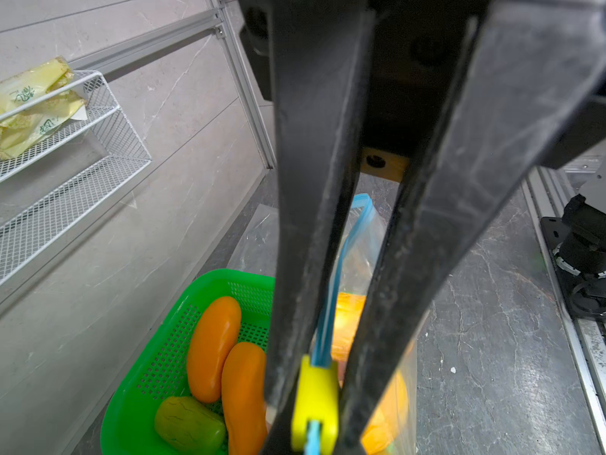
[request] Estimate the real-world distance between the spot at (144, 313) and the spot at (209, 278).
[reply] roughly 20.4 centimeters
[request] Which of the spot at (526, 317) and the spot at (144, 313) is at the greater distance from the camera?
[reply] the spot at (144, 313)
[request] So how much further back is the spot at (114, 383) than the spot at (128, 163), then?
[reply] roughly 8.8 centimeters
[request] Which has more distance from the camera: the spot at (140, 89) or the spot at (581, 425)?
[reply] the spot at (140, 89)
